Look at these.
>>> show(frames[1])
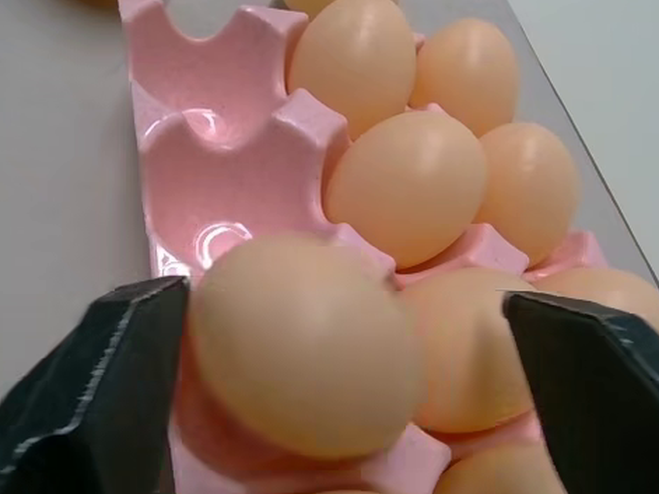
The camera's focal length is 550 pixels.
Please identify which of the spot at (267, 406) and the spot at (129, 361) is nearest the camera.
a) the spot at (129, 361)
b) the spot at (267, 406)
a)

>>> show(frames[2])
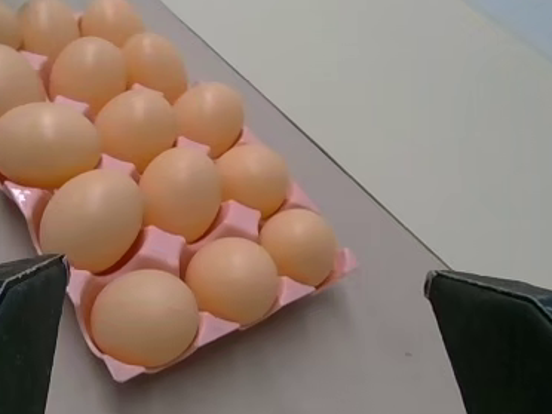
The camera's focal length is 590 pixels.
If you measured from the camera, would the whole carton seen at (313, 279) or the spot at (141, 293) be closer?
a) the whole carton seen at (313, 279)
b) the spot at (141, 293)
b)

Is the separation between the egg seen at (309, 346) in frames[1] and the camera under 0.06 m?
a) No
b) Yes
a)

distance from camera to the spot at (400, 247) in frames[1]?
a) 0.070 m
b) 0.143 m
b)

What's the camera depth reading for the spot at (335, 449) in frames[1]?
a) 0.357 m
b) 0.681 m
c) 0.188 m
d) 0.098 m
d)

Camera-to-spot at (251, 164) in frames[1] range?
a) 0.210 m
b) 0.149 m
b)

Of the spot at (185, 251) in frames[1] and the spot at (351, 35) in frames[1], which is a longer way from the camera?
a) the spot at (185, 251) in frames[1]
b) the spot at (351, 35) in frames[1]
b)

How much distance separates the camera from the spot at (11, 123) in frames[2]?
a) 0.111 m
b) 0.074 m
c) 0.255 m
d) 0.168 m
c)

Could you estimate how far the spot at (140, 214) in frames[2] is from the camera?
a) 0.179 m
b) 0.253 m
b)

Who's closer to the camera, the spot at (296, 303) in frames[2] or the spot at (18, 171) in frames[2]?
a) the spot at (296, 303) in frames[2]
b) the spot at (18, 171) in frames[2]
b)

